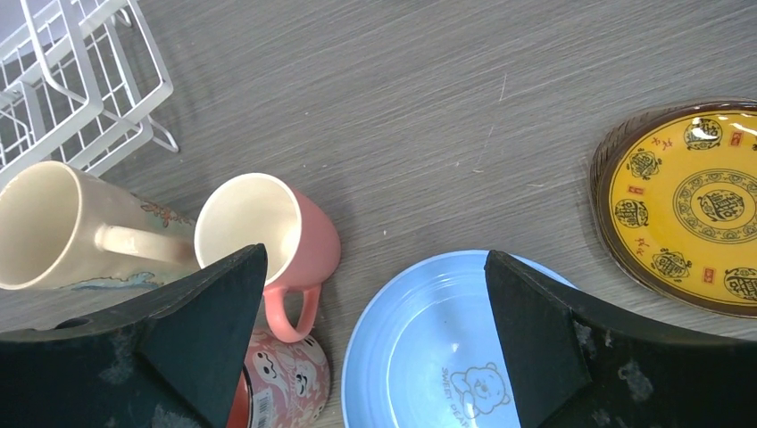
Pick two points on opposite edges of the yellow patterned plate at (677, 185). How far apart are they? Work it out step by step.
Real span: about 13.6 cm
Opposite edges: (675, 111), (675, 297)
Span in pixels = 297 - 111 = 186 px
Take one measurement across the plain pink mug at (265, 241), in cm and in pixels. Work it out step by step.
Real span: about 11.5 cm
Opposite edges: (213, 193), (319, 292)
Span in pixels = sqrt((319 - 213)^2 + (292 - 193)^2) = 145 px
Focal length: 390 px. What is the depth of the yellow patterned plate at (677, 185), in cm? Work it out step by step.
Depth = focal length * real span / span in pixels = 390 * 13.6 / 186 = 28.5 cm
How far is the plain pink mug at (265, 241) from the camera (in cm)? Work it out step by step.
Depth = focal length * real span / span in pixels = 390 * 11.5 / 145 = 30.9 cm
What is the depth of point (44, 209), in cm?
30.1
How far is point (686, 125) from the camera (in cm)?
28.1
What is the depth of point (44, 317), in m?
0.42
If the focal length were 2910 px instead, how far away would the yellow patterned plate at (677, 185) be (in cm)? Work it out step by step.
Depth = focal length * real span / span in pixels = 2910 * 13.6 / 186 = 212.8 cm
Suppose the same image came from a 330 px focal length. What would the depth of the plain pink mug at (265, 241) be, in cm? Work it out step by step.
Depth = focal length * real span / span in pixels = 330 * 11.5 / 145 = 26.2 cm
